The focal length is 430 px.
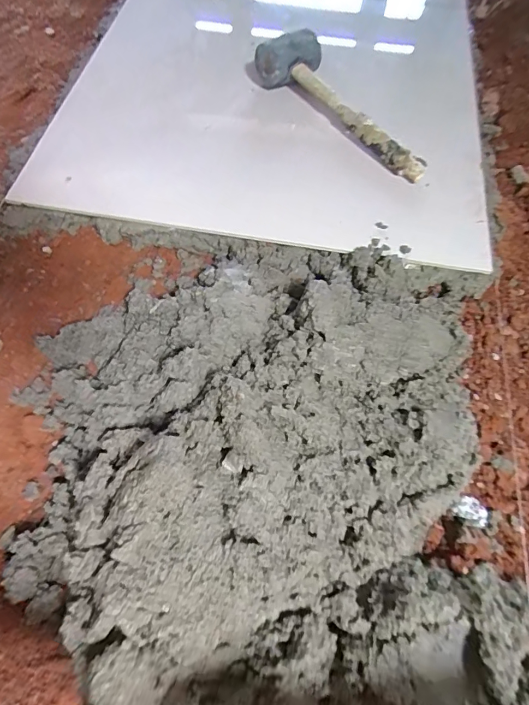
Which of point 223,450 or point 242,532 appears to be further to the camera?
point 223,450

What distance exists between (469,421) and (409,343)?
0.100 meters

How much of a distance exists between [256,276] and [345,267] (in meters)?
0.107

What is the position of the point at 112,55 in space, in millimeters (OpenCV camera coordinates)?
(-360, -701, 1009)

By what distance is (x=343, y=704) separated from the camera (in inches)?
13.01

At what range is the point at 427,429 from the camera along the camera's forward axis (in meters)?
0.417

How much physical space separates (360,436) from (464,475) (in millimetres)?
107

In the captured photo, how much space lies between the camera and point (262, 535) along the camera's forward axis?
1.078 ft

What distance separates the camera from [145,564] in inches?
11.62

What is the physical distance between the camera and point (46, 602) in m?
0.350

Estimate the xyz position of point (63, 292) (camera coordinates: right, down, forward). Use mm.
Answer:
(-241, -72, 513)

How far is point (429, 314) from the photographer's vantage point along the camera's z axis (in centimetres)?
48.0

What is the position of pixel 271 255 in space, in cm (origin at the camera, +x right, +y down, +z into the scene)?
(0.9, -11.8, 52.1)

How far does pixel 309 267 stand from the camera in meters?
0.527

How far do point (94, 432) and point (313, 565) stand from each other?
0.731 ft

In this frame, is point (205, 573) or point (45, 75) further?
point (45, 75)

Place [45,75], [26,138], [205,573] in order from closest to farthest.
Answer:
[205,573] → [26,138] → [45,75]

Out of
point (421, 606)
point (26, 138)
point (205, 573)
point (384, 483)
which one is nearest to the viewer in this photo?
point (205, 573)

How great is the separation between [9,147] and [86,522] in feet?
1.797

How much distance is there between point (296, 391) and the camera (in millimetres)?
413

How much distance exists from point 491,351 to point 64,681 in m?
0.522

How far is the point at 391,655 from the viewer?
325 millimetres

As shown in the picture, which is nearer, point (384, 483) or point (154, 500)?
point (154, 500)
